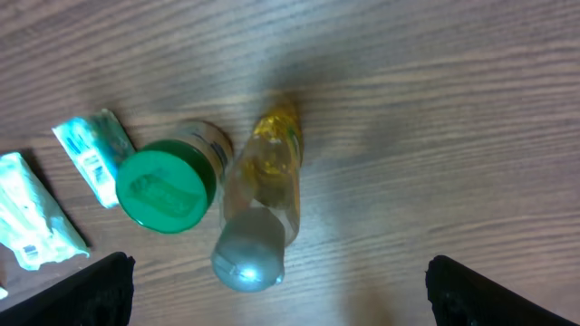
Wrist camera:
Counting items across the picture from one side, which side, left or right, should you count from for the bottle @ (x=260, y=203) to be counted before the teal packet @ (x=91, y=135)?
right
Suppose you trimmed away the left half of the picture. Would most of the teal packet @ (x=91, y=135) remain?
no
